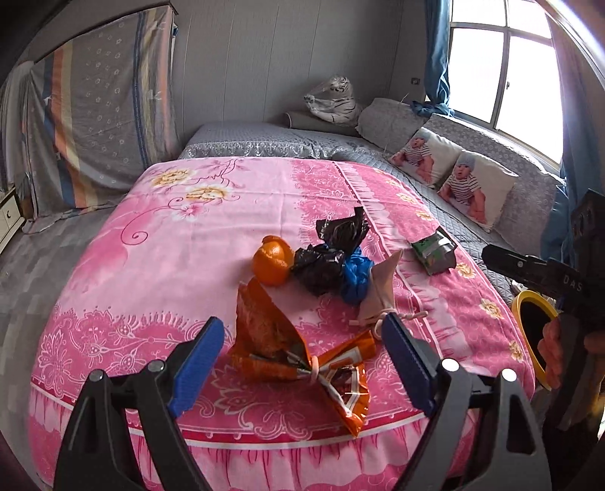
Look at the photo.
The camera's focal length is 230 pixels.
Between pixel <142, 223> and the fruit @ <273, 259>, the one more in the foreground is the fruit @ <273, 259>.
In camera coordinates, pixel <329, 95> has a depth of 1789 millimetres.
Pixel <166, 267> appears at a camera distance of 268 millimetres.
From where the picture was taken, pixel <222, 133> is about 1445 millimetres away.
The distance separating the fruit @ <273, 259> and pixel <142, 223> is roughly 260 millimetres.
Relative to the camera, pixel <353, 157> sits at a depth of 1289 millimetres.
